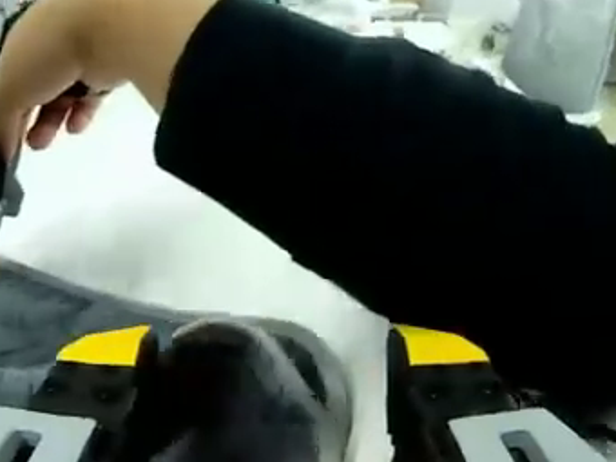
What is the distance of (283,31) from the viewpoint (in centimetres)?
11.1

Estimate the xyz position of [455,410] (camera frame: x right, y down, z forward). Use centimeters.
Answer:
(3.3, 4.1, 7.5)

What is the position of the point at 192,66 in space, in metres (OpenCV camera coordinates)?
(-0.036, -0.051, 0.109)

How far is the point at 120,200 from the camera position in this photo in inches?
12.80

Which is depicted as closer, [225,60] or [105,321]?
[225,60]

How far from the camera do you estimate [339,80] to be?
0.11 m

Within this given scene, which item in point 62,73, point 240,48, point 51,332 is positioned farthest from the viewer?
point 51,332

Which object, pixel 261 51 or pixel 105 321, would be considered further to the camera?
pixel 105 321

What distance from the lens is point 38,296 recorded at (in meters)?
0.21

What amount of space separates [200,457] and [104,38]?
0.17 meters

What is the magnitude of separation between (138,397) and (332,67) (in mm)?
107

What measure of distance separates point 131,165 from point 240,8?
0.33 meters

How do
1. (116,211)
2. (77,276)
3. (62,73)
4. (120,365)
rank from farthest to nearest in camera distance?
(116,211)
(77,276)
(62,73)
(120,365)

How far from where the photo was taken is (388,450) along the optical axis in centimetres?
13.5

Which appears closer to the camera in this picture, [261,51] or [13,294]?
[261,51]

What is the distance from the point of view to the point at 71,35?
0.12 m

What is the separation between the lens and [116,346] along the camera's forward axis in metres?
0.10

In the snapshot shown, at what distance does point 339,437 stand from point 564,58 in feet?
3.02

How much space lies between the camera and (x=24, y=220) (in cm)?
30.2

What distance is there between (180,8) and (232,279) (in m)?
0.16

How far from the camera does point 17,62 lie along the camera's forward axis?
0.13 metres

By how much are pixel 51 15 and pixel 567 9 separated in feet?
3.31

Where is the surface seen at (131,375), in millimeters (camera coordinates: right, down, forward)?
(-42, 38, 85)
